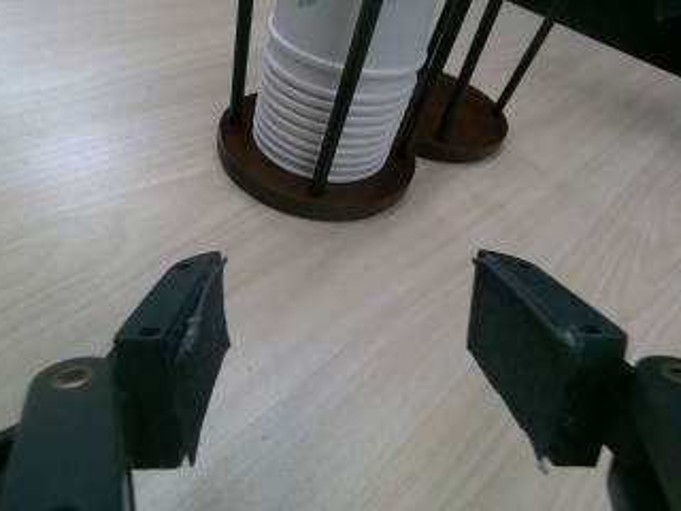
From the viewpoint of this photo, pixel (5, 20) is 284 mm away.
By my estimate, pixel (373, 64) is 188 mm from the camera.
Pixel (513, 182) appears at a camera distance of 286 mm.
Measured in 3D, the distance from pixel (5, 20) to pixel (392, 275) is 302 mm.
When pixel (392, 275) and pixel (609, 375) are compared by camera distance, the farther is pixel (392, 275).
Pixel (367, 452) appears at a camera distance of 151 mm.
In camera coordinates, pixel (50, 173) has a depth of 201 mm.
